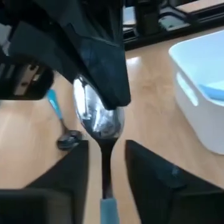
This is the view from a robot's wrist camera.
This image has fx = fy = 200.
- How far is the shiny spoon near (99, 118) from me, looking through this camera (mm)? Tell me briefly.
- 102 millimeters or so.
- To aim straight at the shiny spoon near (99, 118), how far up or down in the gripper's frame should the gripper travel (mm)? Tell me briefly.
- Approximately 17 millimeters up.
